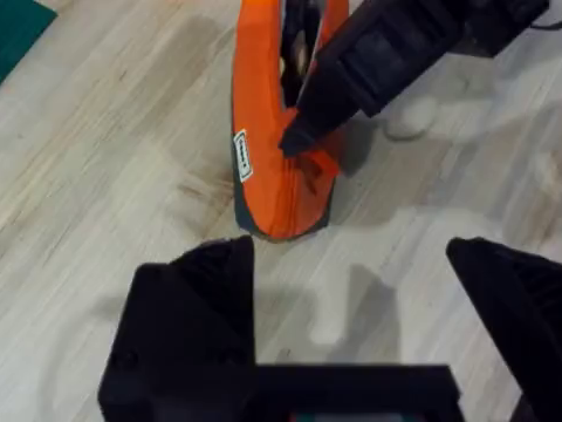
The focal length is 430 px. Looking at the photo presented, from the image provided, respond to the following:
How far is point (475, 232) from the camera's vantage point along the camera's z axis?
39.1 cm

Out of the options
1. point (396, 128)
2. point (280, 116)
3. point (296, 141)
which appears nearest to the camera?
point (296, 141)

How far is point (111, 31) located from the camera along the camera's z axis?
386mm

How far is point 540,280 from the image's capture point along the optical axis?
0.171 meters

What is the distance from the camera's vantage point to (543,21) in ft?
1.503

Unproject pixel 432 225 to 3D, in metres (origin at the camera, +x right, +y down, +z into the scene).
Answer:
(0.134, 0.013, 0.386)

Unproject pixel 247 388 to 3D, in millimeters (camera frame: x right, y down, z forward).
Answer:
(-8, 41, 99)

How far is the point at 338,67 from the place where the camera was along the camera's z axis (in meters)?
0.190

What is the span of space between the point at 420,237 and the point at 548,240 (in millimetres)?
120

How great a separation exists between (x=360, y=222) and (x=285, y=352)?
0.418 feet

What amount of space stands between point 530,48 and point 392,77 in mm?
348

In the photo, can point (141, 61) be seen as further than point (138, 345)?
Yes

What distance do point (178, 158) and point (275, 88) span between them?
11.5 cm

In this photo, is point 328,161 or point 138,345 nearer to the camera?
point 138,345

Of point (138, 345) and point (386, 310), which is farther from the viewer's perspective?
point (386, 310)

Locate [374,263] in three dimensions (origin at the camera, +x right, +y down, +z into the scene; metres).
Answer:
(0.079, 0.045, 0.370)

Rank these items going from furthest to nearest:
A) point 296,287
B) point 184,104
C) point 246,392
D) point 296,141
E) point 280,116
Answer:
point 184,104, point 296,287, point 280,116, point 296,141, point 246,392

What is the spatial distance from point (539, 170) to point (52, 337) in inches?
17.71

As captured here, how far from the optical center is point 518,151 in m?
0.417

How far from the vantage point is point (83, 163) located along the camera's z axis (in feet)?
1.158

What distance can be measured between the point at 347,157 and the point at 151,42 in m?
0.209

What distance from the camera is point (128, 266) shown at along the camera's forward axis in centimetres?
33.8

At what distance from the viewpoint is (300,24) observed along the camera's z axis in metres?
0.351
